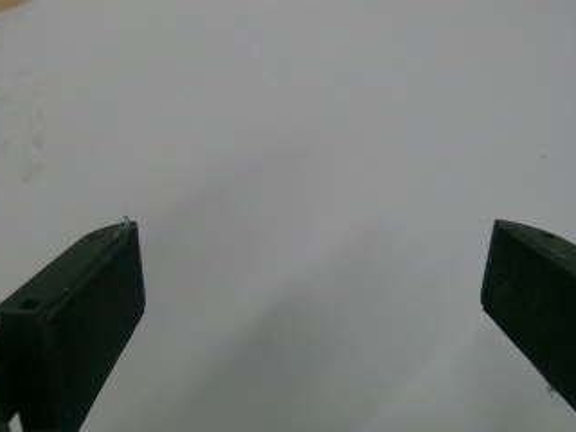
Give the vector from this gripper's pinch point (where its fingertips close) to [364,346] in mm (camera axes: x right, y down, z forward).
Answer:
(23, 39, 26)

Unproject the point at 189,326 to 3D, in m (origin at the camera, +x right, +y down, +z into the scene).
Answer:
(-0.037, 0.042, 0.147)

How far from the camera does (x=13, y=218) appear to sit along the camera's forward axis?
0.180 meters

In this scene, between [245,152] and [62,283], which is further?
[245,152]

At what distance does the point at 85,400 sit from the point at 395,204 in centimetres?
13.9

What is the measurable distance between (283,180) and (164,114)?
0.084 meters

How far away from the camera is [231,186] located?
0.603ft

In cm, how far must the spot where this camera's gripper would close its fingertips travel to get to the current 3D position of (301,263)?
4.7

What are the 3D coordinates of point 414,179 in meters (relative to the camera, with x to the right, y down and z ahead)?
(0.058, -0.017, 0.181)

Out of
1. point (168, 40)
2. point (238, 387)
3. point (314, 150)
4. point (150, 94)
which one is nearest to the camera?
point (238, 387)

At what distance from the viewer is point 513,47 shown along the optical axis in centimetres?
23.0

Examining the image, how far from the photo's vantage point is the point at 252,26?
10.15 inches

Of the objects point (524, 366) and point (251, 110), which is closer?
point (524, 366)

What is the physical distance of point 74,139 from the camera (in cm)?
20.7

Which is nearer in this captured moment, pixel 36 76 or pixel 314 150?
pixel 314 150

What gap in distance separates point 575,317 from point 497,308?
0.022 meters

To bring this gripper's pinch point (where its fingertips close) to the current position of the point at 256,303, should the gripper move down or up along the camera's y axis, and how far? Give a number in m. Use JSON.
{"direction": "down", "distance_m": 0.026}

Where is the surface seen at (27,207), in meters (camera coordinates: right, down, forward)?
(-0.126, -0.004, 0.183)

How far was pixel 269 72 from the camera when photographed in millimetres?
229

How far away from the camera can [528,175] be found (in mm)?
178

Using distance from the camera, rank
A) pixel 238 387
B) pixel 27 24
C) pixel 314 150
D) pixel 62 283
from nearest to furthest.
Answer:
pixel 62 283
pixel 238 387
pixel 314 150
pixel 27 24

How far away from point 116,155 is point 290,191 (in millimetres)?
95

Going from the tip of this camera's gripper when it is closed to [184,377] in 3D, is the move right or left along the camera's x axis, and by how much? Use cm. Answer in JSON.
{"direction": "left", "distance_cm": 4.1}

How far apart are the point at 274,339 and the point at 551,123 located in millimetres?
170

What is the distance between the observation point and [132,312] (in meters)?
0.086

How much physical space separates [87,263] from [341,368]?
0.096m

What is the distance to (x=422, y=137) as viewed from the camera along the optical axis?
0.195m
